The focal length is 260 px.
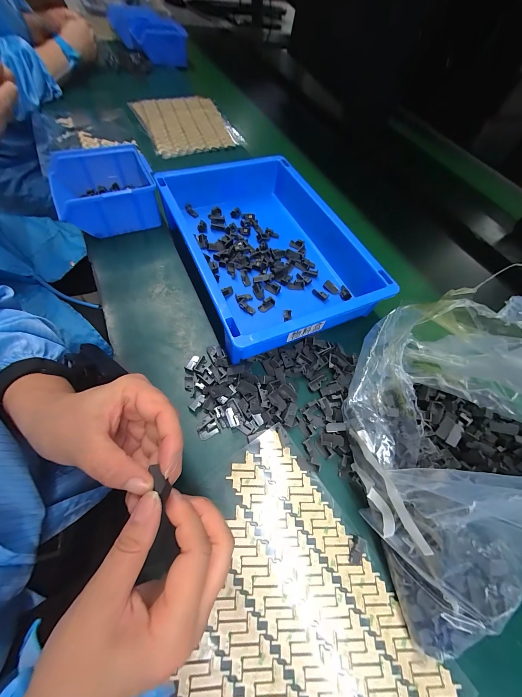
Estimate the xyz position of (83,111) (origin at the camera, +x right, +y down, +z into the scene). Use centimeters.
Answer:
(-38.3, -51.1, 56.6)

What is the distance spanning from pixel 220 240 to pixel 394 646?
1.537 feet

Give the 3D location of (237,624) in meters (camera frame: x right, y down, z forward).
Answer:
(-0.019, 0.215, 0.205)

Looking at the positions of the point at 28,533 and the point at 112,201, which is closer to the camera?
the point at 28,533

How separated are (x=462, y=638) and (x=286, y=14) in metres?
1.629

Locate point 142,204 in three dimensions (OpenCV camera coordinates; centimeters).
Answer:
(-17.1, -20.6, 37.7)

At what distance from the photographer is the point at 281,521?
9.46 inches

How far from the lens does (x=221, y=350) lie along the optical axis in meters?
0.312

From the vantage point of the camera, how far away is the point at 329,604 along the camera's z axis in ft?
0.710

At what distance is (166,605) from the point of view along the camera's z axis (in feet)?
0.427

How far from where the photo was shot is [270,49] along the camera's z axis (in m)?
0.912

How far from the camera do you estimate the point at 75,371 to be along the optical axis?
24.0cm

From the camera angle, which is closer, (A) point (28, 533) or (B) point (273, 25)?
(A) point (28, 533)

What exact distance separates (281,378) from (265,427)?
62mm

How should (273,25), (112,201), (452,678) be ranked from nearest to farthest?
(452,678)
(112,201)
(273,25)

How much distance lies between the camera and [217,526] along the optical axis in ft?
0.547

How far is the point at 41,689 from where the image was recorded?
0.120 meters

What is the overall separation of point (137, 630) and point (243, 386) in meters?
0.190

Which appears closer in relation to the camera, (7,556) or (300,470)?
(7,556)

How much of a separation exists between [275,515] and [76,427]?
0.183 m

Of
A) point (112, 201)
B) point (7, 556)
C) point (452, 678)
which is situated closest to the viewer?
point (7, 556)

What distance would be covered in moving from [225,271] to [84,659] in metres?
0.350

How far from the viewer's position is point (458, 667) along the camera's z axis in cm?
20.5
